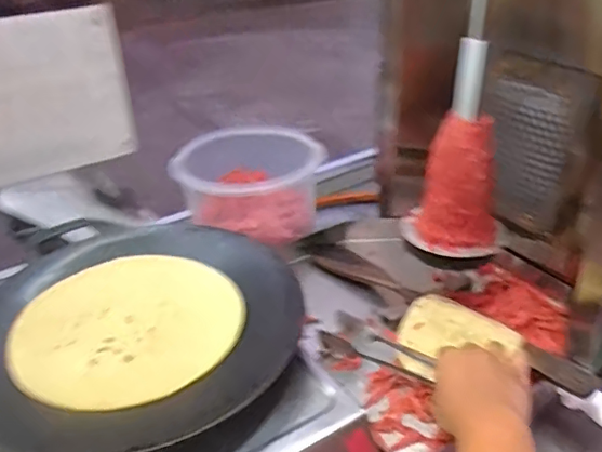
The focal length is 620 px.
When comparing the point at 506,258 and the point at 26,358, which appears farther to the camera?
the point at 506,258

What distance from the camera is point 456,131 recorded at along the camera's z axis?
693 mm

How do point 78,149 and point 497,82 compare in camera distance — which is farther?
point 78,149

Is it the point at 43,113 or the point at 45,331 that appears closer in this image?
the point at 45,331

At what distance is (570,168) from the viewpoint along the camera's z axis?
73.5 cm

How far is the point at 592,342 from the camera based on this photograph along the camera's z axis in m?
0.709

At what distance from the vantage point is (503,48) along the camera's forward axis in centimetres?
73.4

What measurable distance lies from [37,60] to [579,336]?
0.764 meters

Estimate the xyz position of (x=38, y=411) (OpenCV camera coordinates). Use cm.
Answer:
(-30.4, 21.5, 73.8)

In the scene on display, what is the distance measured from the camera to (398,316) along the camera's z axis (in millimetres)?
793

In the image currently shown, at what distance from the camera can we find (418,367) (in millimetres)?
709

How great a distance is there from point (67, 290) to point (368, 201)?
0.644 meters

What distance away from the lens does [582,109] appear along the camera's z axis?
705 millimetres

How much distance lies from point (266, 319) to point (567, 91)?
17.56 inches

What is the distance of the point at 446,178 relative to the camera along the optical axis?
727mm

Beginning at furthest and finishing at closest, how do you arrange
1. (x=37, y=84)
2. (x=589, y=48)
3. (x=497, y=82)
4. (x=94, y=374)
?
(x=37, y=84) > (x=497, y=82) > (x=589, y=48) > (x=94, y=374)

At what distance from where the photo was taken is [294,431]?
1.852 ft

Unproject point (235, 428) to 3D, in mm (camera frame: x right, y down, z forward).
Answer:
(-59, 183, 563)

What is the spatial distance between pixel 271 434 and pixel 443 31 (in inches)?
23.33

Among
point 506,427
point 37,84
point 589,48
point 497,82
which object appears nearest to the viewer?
point 506,427

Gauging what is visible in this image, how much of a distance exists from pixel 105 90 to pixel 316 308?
16.42 inches

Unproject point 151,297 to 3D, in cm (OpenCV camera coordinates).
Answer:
(-16.2, 7.9, 68.7)

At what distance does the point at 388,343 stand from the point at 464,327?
0.312ft
